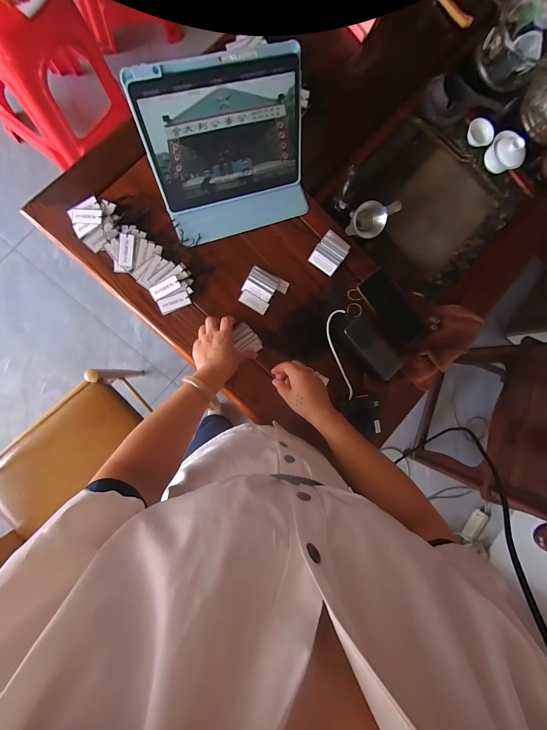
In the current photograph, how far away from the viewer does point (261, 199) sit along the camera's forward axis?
0.57 meters

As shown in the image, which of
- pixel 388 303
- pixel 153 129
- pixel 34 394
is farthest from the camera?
pixel 34 394

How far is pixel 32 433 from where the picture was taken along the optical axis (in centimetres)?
76.7

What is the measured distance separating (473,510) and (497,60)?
1672 millimetres

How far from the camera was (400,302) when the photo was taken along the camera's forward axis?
0.61 metres

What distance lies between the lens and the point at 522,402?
0.99m

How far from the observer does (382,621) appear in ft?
0.57

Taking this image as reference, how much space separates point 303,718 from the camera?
0.13 meters

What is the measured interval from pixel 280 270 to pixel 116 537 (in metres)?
0.51

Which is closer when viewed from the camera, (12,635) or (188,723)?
(188,723)

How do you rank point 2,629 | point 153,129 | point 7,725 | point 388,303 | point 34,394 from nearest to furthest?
point 7,725 < point 2,629 < point 153,129 < point 388,303 < point 34,394

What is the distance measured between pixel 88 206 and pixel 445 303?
778 millimetres

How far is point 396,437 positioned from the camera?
4.449 ft

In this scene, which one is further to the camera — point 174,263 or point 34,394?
point 34,394

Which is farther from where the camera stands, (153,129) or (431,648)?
(153,129)

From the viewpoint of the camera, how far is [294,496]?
240 millimetres

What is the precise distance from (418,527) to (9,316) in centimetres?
165.2

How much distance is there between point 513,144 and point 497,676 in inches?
37.63

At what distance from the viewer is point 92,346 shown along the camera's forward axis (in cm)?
124.2

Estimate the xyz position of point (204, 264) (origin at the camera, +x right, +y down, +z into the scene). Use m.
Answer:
(-0.133, -0.192, 0.542)

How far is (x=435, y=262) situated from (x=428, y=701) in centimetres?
75.7

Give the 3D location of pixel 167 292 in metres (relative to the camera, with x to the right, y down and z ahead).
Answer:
(-0.200, -0.135, 0.532)

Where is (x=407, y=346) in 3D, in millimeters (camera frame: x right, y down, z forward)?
(280, -39, 593)
